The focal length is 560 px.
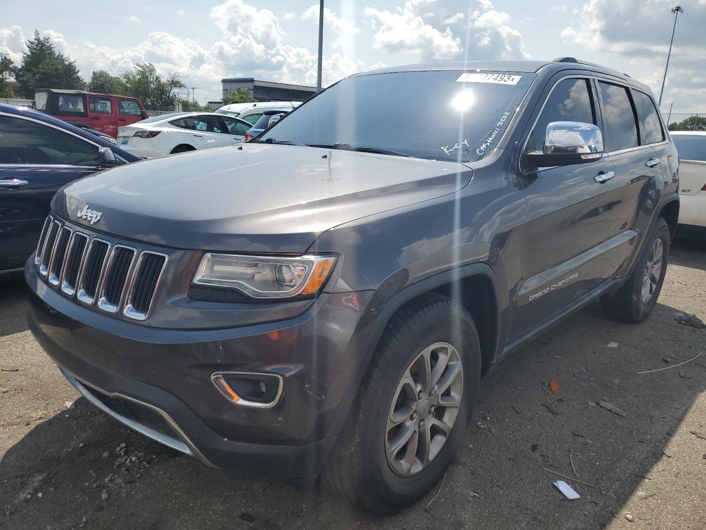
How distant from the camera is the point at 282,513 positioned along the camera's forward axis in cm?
230

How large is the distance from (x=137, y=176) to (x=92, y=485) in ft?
4.38

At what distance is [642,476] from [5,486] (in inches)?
112

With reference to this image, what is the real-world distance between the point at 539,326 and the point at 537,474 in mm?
813

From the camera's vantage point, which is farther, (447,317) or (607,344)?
(607,344)

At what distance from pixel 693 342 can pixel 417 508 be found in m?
3.21

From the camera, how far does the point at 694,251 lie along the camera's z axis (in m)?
7.90

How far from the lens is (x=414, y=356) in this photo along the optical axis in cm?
209

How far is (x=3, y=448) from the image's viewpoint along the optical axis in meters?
2.62

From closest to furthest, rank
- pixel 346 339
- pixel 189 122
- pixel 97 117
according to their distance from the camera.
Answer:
1. pixel 346 339
2. pixel 189 122
3. pixel 97 117

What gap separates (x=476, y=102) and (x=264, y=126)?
7879 mm

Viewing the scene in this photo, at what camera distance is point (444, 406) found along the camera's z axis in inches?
94.8

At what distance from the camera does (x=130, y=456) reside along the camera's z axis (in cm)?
260

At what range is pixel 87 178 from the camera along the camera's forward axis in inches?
104

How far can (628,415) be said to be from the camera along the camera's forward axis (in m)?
3.25

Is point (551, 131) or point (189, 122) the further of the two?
point (189, 122)

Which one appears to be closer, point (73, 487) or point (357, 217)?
point (357, 217)

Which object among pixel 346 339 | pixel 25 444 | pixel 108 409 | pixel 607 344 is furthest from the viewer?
pixel 607 344

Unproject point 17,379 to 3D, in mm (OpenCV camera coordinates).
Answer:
(-1948, 665, 3268)

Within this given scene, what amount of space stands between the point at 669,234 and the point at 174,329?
4549 millimetres

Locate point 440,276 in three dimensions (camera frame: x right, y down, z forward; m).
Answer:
(0.34, 0.04, 2.17)

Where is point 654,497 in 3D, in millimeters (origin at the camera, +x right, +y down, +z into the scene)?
(1357, 1045, 2525)

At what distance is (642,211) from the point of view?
407 centimetres
